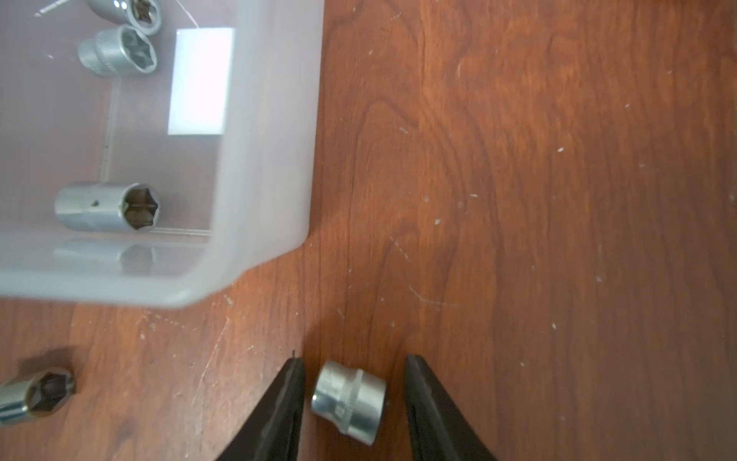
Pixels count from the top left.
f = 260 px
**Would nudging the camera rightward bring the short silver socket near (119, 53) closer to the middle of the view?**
No.

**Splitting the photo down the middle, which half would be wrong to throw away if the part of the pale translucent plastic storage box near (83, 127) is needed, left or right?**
Left.

